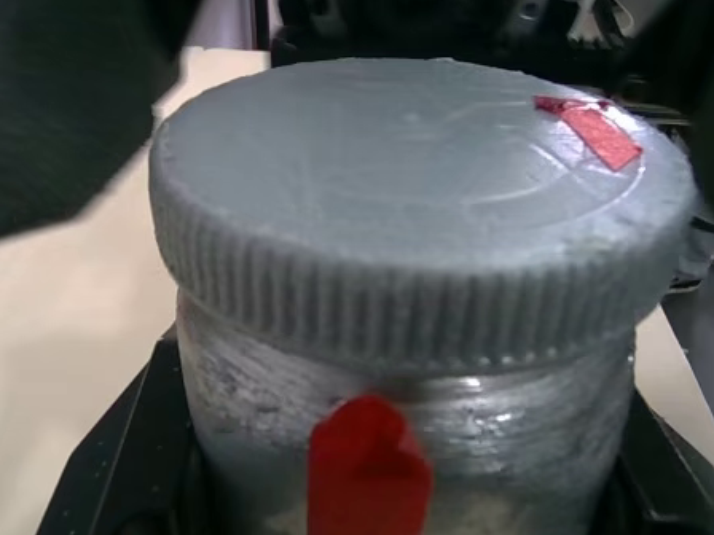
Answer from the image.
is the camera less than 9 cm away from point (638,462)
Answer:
yep
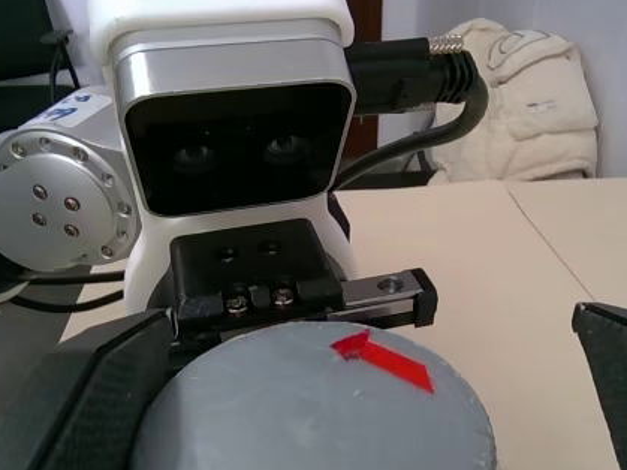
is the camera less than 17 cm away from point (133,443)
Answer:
yep
